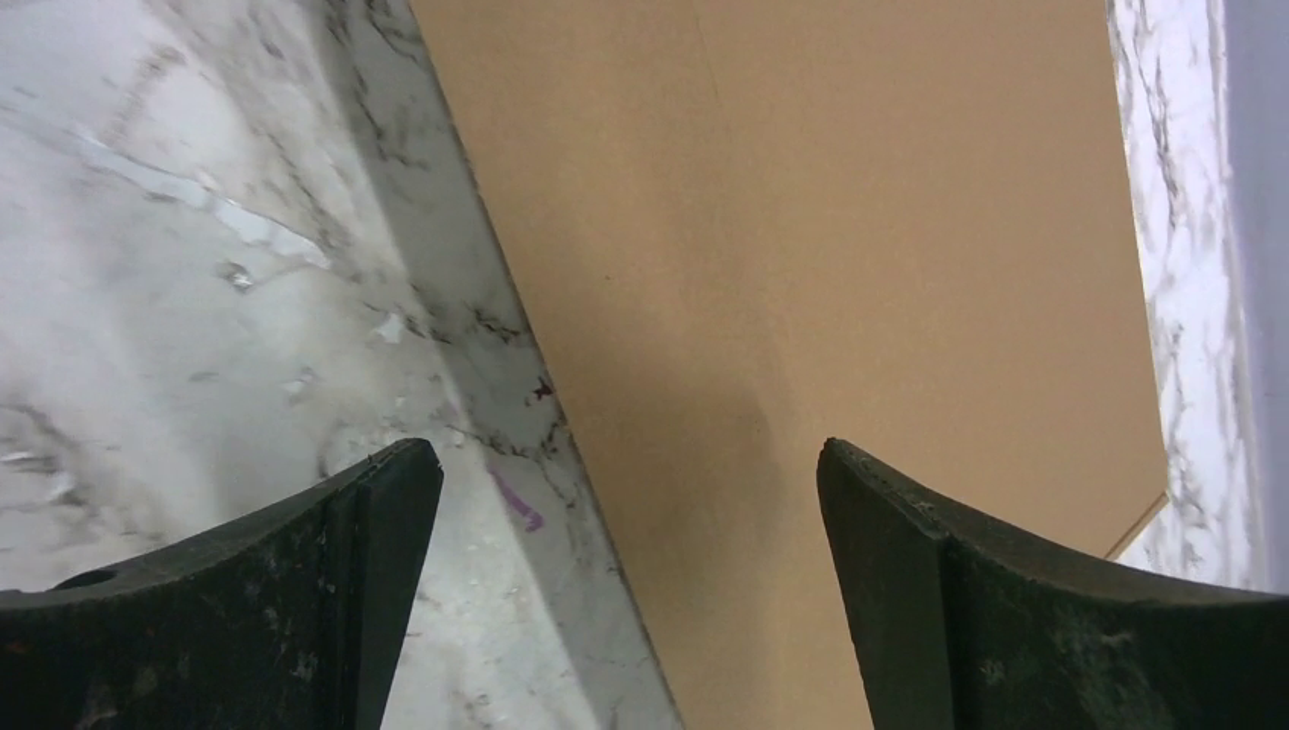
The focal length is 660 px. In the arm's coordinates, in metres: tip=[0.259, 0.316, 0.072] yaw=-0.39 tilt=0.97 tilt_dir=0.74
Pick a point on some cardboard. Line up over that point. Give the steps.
Cardboard: pixel (803, 186)
Where the gripper would land: (625, 452)
Offset right in the picture ≈ 0.047 m
Offset up in the picture ≈ 0.064 m
Picture right, in the arm's axes = (cos(yaw), sin(yaw)) = (cos(-0.39), sin(-0.39)) = (0.925, -0.380)
Picture up, in the arm's axes = (-sin(yaw), cos(yaw)) = (0.380, 0.925)
Move = offset right * picture right + offset up * picture up = 0.047 * (0.925, -0.380) + 0.064 * (0.380, 0.925) = (0.068, 0.041) m
New position = tip + move = (0.259, 0.316) + (0.068, 0.041) = (0.327, 0.357) m
Distance to move = sqrt(0.068^2 + 0.041^2) = 0.079 m
Already lined up (within 0.02 m)? 0.079 >= 0.02, so no
